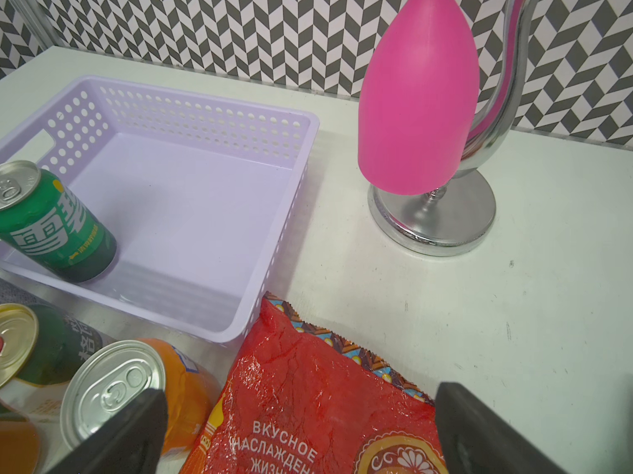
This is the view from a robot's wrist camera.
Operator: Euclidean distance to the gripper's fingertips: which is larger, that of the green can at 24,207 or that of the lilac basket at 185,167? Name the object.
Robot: The lilac basket.
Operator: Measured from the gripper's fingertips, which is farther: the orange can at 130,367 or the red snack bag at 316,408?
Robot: The red snack bag.
